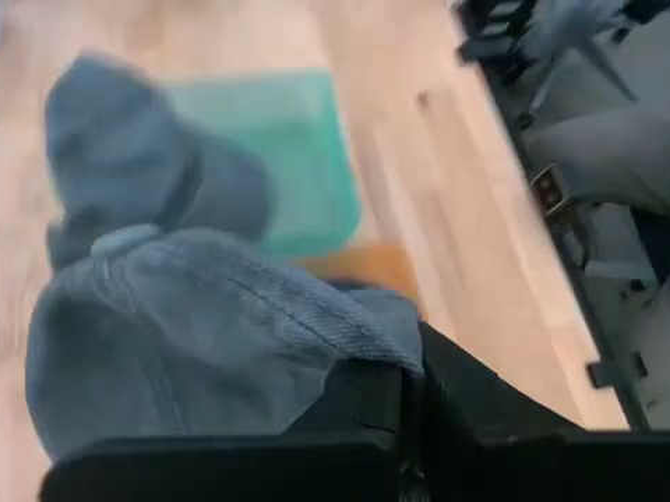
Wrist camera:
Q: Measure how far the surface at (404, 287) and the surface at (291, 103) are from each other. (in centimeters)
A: 25.8 centimeters.
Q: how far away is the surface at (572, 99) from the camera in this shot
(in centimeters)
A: 162.7 centimeters.
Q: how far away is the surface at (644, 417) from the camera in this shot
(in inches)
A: 16.5 inches.
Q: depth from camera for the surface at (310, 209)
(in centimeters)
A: 48.0 centimeters.
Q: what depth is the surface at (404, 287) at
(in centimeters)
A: 42.9 centimeters.
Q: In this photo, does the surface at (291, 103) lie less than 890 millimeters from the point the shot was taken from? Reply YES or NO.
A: YES.
